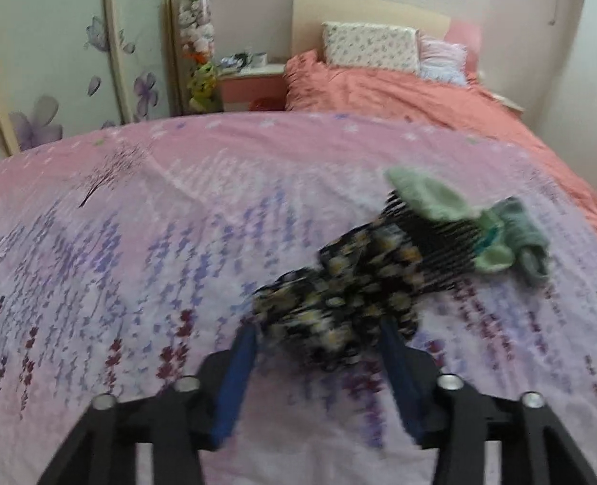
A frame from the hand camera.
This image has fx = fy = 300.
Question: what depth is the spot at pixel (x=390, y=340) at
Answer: roughly 9.8 cm

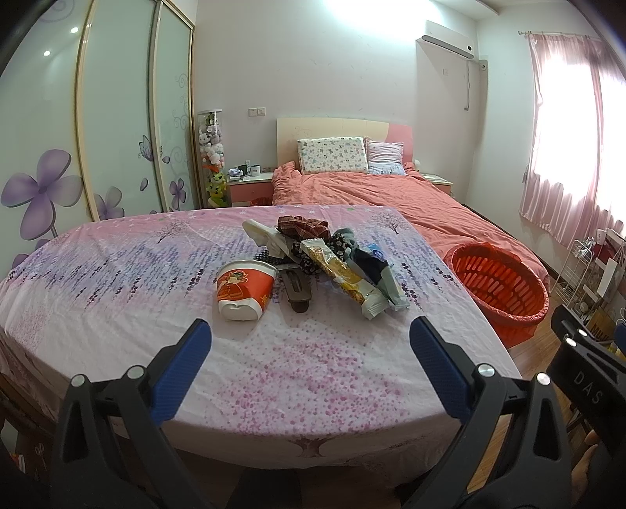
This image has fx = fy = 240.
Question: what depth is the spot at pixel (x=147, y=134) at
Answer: roughly 122.5 cm

